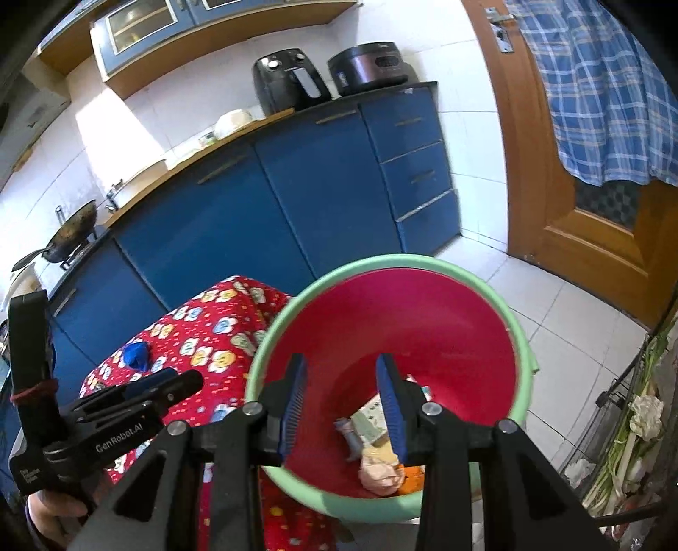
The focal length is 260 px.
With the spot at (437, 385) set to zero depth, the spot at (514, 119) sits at 243 mm.
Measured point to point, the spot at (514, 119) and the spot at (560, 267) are 598 mm apart.
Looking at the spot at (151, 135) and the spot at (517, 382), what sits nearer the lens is the spot at (517, 382).
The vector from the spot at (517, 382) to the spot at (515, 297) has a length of 889 mm.
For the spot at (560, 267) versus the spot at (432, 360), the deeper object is the spot at (560, 267).
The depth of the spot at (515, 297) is 838 mm.
